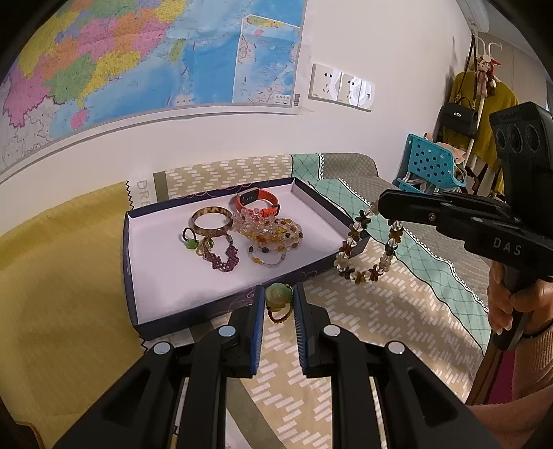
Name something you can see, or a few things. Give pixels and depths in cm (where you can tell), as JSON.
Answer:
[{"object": "small green-stone ring charm", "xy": [190, 242]}, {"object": "pale green jade pendant", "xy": [278, 294], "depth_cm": 12.1}, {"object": "patterned bed cover", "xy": [368, 314], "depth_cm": 21.4}, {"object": "purple beaded bracelet", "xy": [225, 257]}, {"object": "box lid", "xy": [194, 311], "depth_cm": 16.5}, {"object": "orange watch band", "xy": [258, 204]}]

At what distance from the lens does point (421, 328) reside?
7.78 inches

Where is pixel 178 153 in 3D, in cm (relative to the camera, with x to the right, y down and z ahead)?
(-17.8, -15.3, 32.8)

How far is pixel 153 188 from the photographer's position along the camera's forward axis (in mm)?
316

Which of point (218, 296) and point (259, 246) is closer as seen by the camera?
point (218, 296)

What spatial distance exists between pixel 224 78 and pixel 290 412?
18.18 inches

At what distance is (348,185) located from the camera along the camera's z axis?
1.494ft

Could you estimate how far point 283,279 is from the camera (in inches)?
8.26

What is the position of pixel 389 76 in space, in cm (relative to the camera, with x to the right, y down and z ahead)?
(35.8, -51.5, 45.5)

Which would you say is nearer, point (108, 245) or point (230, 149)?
point (108, 245)

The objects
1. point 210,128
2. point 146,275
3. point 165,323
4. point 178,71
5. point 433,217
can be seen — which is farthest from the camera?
point 210,128

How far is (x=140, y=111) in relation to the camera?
0.798 ft

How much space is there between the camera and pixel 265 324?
19.4 cm

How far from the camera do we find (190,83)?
0.859ft

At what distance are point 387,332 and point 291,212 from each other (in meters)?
0.231

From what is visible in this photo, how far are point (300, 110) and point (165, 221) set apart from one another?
0.360 meters

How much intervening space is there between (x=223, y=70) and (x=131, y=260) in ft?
1.103

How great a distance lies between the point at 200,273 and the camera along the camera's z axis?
22.7 centimetres
